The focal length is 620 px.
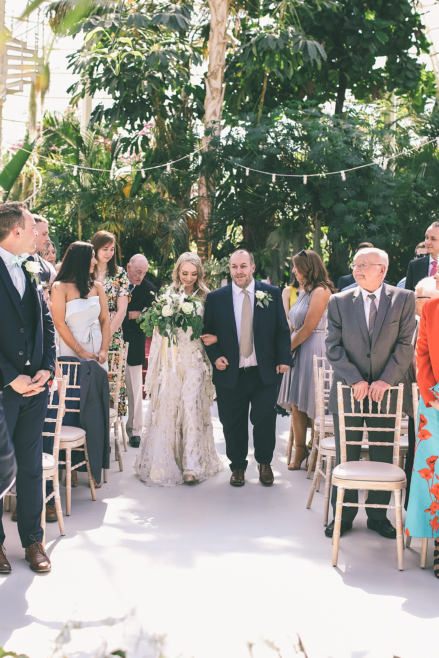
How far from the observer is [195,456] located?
5099 millimetres

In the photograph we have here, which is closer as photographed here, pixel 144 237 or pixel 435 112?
pixel 435 112

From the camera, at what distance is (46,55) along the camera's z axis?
1.68ft

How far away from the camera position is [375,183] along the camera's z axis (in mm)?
10177

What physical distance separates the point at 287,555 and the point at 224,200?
761 cm

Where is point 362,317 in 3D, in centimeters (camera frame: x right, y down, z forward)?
(91, -7, 395)

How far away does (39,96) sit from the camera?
0.54 metres

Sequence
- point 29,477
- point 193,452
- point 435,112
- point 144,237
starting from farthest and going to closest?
1. point 144,237
2. point 435,112
3. point 193,452
4. point 29,477

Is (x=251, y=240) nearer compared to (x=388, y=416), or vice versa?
(x=388, y=416)

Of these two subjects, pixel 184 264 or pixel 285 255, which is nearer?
pixel 184 264

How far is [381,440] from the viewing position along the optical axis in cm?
407

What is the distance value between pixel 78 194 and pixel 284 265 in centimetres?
381

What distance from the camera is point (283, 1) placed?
988 centimetres

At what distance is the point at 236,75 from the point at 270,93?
2.51 ft

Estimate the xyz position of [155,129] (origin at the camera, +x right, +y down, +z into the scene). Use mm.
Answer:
(-1132, -3530, 10952)

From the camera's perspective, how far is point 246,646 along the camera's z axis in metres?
2.79

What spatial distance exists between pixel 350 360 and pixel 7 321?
210 centimetres

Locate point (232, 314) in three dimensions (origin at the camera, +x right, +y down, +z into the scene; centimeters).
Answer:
(11, -12, 506)

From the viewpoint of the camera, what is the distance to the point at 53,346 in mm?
3561

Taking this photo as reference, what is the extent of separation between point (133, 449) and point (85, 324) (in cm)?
179

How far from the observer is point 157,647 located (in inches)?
41.9

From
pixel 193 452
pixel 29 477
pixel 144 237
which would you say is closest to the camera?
pixel 29 477

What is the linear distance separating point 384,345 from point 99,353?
7.56ft
